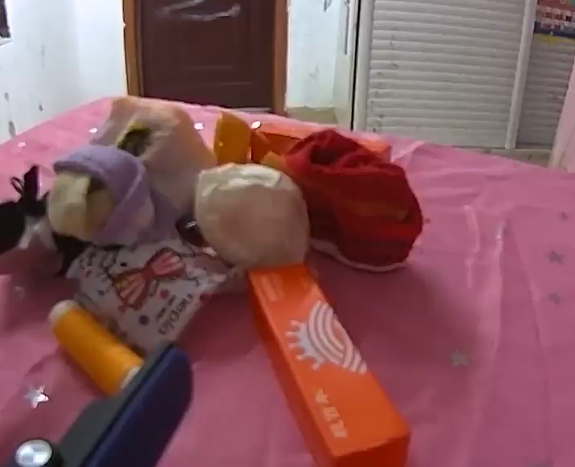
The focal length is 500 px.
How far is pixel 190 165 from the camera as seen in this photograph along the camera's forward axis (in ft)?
0.720

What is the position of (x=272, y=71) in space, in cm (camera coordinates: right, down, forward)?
(-10.2, -87.0, 260.2)

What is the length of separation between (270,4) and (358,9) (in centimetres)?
75.9

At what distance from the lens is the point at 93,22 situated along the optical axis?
7.895 feet

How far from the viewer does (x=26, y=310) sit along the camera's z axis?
0.207 m

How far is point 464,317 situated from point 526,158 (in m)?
2.203

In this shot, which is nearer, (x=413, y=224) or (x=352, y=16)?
(x=413, y=224)

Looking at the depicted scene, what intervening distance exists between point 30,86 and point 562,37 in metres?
2.443

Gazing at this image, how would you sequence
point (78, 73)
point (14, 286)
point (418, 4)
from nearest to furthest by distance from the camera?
1. point (14, 286)
2. point (418, 4)
3. point (78, 73)

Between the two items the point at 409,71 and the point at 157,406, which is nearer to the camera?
the point at 157,406

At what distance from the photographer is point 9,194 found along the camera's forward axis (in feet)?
1.017

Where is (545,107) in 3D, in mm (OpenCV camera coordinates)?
(1182, -594, 2022)

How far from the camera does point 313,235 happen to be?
0.758ft

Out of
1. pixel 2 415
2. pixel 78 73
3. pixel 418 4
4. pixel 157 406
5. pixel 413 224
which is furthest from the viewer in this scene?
pixel 78 73

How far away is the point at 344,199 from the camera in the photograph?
18.9 cm

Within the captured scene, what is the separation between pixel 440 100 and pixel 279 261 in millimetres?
2011

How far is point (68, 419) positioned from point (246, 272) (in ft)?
0.312

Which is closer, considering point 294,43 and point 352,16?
point 352,16

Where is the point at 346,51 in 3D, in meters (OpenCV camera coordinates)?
(0.239, -0.802, 2.070)

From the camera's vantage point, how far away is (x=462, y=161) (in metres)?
0.341

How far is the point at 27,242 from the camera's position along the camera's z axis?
20.8 centimetres

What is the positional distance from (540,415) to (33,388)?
7.42 inches

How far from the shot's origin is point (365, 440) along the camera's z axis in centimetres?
12.4
